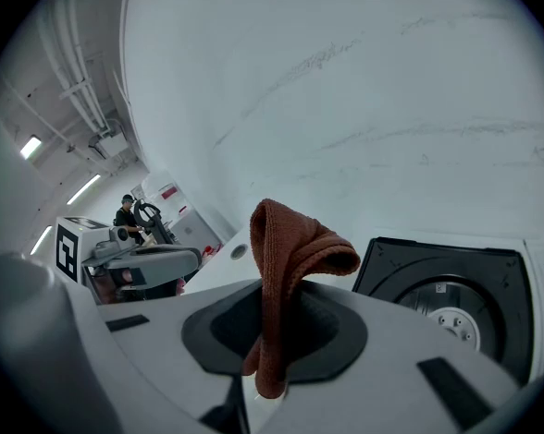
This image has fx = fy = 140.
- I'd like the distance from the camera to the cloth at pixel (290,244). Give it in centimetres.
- 9.4cm
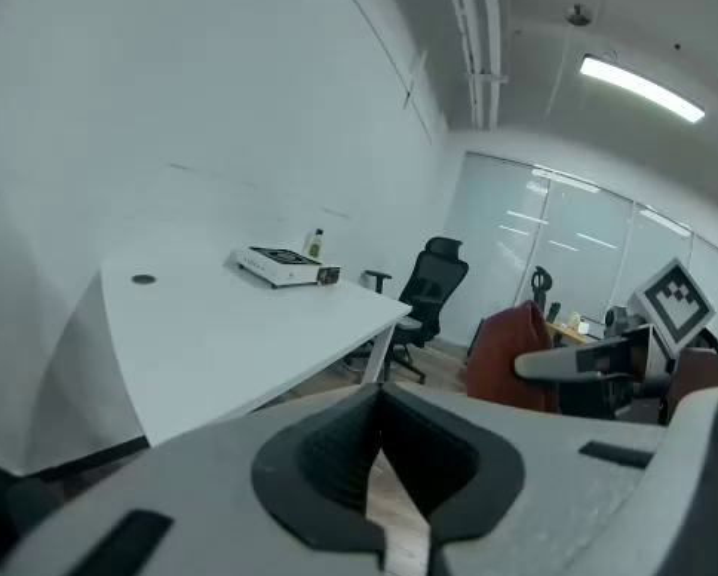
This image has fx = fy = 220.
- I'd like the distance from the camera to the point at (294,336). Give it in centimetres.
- 48.4cm
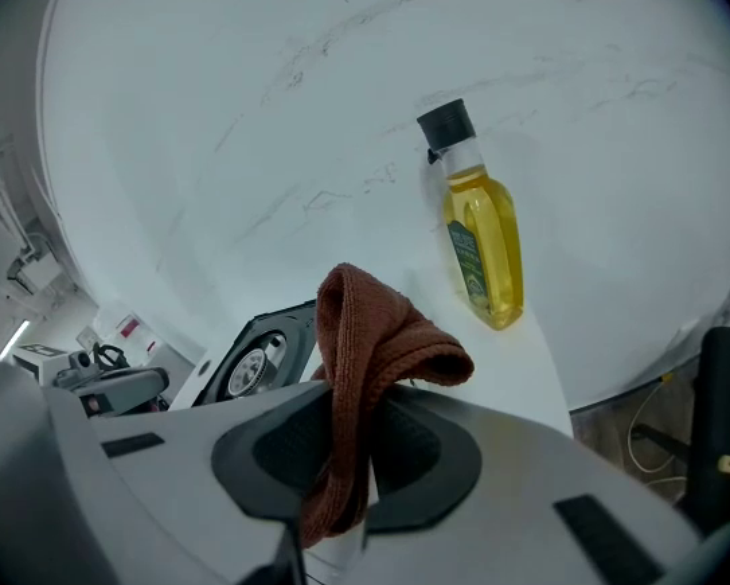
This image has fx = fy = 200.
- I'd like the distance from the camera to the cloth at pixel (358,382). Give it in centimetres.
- 8.3cm
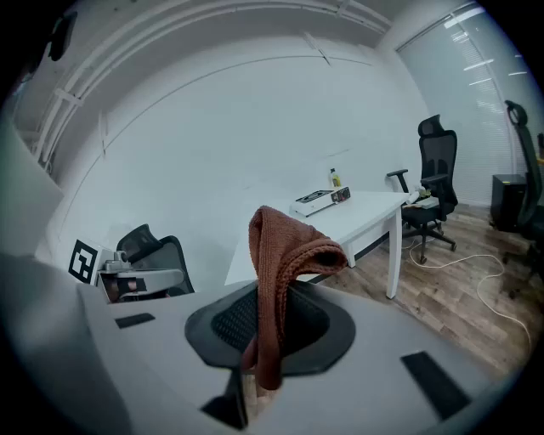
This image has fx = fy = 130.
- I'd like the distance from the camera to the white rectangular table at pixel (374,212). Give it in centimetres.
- 46.2cm
